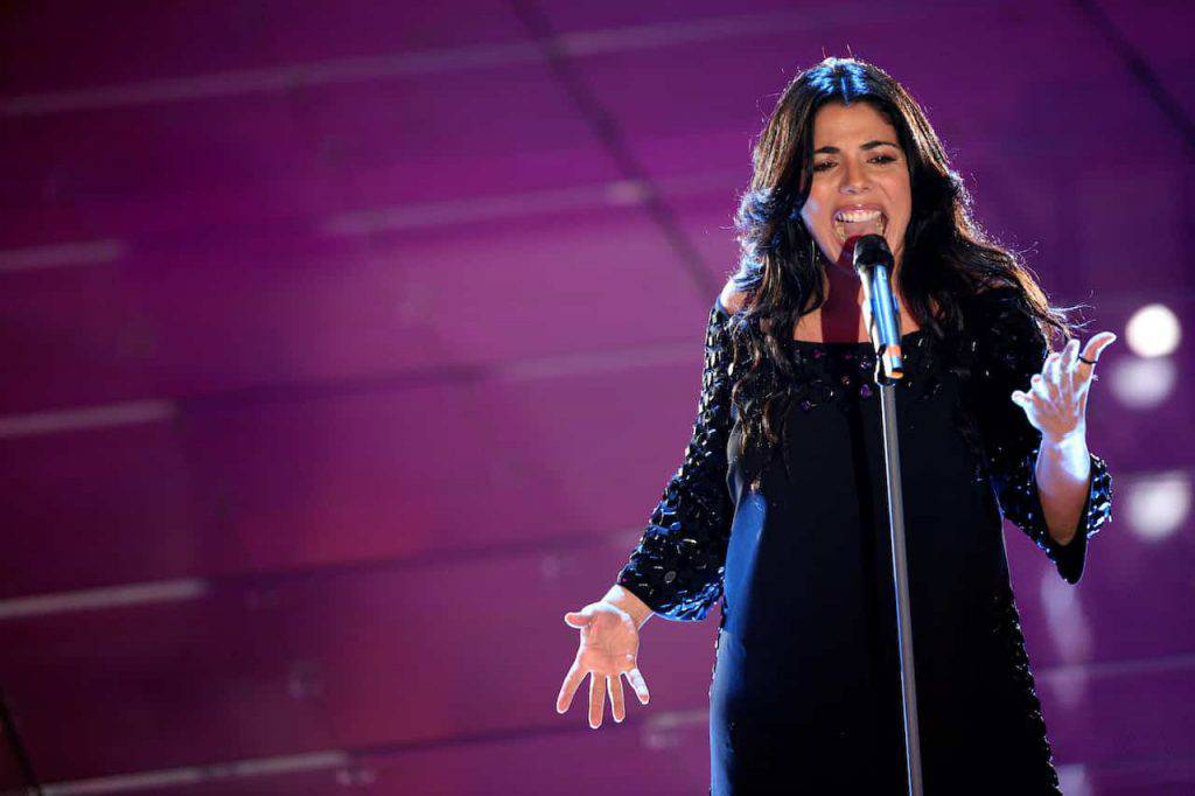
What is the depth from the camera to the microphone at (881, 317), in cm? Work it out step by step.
Opposite edges: (868, 235), (897, 380)
Real size across the view ≈ 18.5 cm
Apparent size = √((897 - 868)² + (380 - 235)²) = 148 px
Focal length ≈ 7450 px
Distance = focal length · real size / apparent size = 7450 · 18.5 / 148 = 931.2 cm
